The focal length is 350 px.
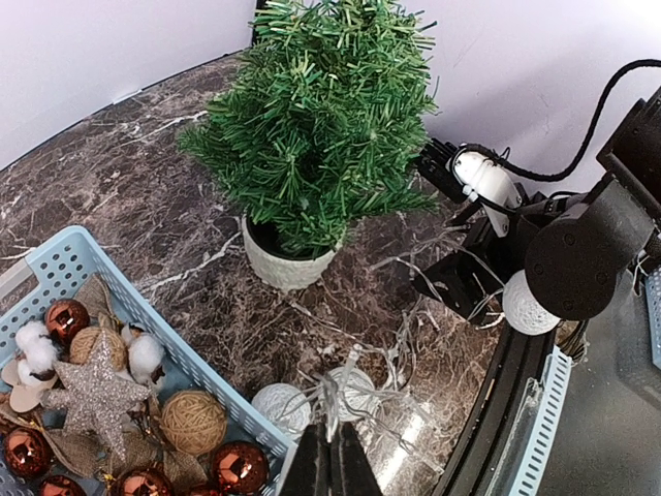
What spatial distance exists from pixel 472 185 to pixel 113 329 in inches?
12.89

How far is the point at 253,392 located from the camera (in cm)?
30.7

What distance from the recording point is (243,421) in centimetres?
24.9

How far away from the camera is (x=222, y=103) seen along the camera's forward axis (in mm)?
214

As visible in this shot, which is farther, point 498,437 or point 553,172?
point 553,172

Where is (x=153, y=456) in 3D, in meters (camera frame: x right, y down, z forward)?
(-0.142, 0.174, 0.241)

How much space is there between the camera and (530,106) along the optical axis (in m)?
0.533

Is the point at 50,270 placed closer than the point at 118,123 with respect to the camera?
Yes

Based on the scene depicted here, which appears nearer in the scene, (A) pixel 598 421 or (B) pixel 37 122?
(A) pixel 598 421

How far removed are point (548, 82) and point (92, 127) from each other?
0.775 m

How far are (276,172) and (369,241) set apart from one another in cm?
25.2

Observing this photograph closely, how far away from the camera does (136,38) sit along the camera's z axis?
49.9 cm

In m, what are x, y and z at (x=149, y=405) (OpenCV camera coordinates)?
(-0.142, 0.128, 0.249)

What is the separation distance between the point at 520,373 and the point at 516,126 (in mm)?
451

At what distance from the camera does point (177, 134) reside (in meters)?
0.494

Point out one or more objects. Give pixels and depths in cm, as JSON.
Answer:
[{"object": "tree", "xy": [320, 125], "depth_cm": 19.5}]

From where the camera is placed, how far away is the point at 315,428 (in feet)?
0.282

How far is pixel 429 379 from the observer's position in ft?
1.142
